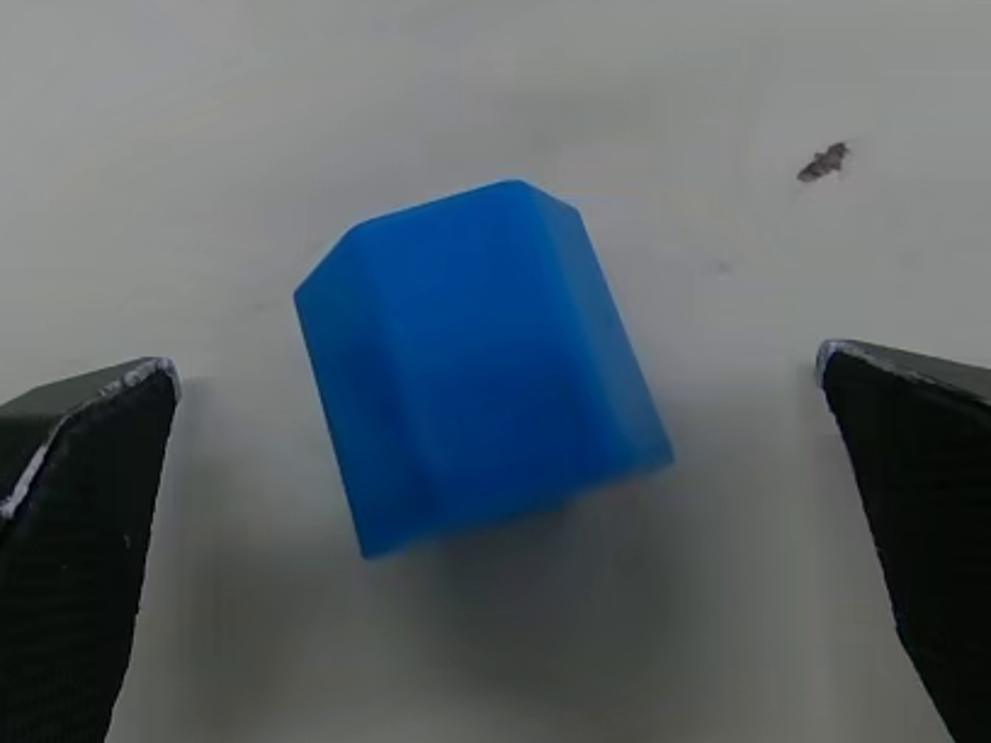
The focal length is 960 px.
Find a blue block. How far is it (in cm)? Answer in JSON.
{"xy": [479, 360], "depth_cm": 8.5}
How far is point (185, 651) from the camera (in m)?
0.098
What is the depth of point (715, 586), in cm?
9.9
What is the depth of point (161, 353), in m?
0.109
